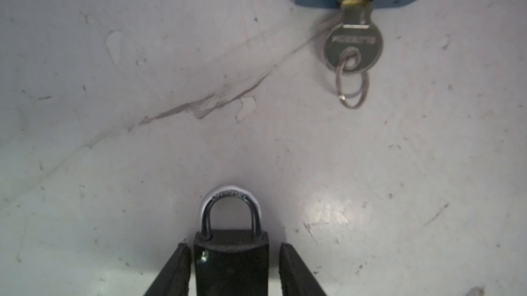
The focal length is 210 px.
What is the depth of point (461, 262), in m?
0.094
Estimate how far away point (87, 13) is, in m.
0.077
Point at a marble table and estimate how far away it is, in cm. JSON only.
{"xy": [77, 149], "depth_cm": 8.9}
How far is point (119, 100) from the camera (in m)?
0.084
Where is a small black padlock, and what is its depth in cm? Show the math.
Pixel: (230, 271)
Opposite edges: (193, 246), (269, 246)
Size in pixels = 269 - 193 = 76 px
Actual size: about 3.2 cm
Distance from the camera = focal length * actual size / size in pixels = 210 * 3.2 / 76 = 8.8 cm
